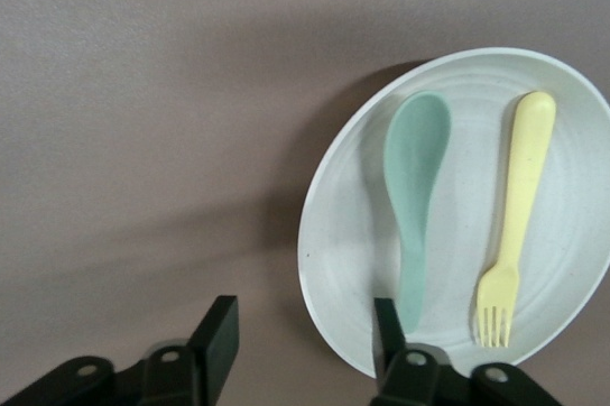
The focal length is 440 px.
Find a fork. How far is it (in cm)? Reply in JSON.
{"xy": [534, 119], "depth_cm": 24.0}
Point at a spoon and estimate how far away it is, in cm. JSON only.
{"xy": [419, 128], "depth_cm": 21.9}
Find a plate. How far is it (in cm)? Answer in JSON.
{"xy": [349, 251], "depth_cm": 24.6}
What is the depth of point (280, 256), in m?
0.239
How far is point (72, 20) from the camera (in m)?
0.184
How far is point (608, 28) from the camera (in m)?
0.251
